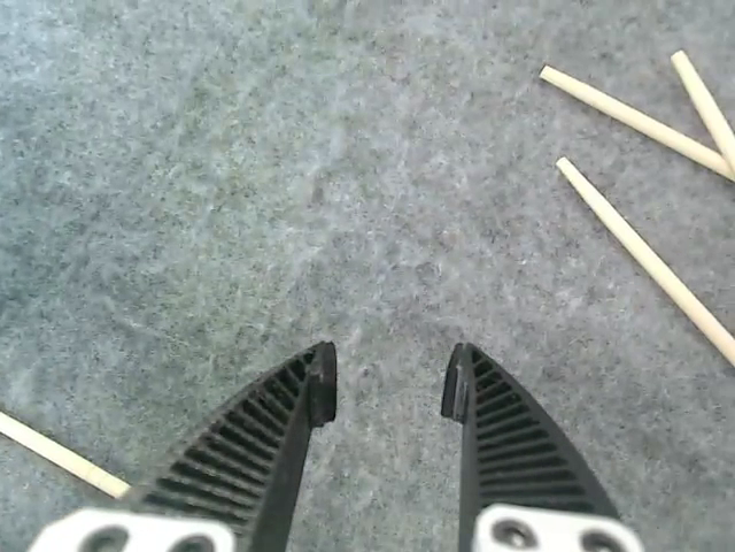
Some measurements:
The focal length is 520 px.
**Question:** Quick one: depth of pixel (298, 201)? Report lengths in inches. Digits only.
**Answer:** 7.8

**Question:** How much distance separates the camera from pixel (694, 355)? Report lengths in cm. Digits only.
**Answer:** 17.2

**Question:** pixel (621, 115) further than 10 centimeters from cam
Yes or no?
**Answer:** yes

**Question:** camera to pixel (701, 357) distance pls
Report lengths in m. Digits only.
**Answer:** 0.172

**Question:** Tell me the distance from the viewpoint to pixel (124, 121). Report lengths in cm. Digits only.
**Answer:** 21.4

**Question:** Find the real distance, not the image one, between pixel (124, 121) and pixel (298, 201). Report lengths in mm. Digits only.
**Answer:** 83

